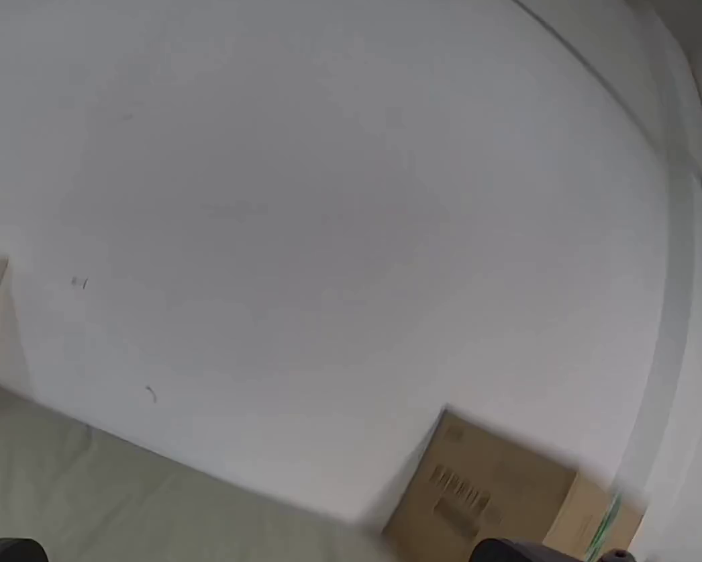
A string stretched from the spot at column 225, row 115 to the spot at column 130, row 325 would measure 718 mm.
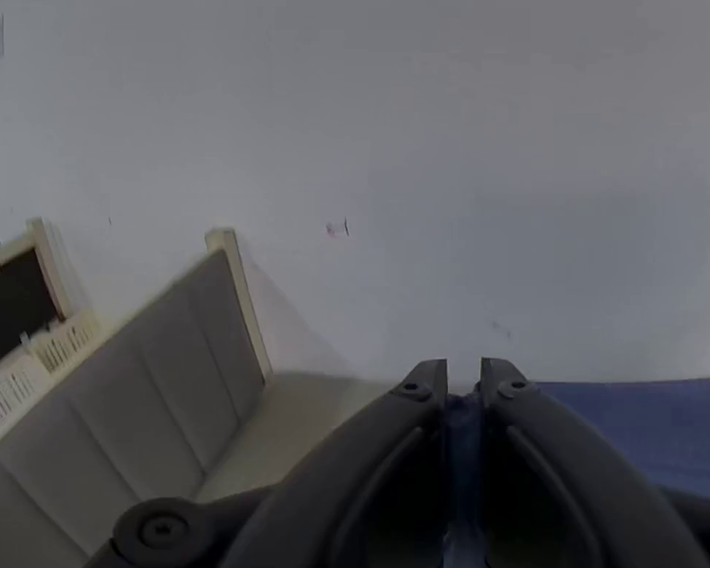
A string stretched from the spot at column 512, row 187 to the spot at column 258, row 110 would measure 517 mm.
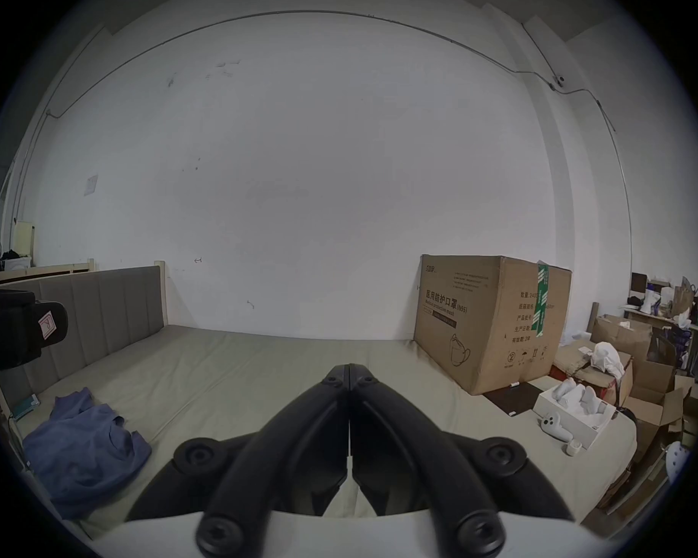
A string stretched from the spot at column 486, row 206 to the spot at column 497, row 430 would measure 1268 mm.
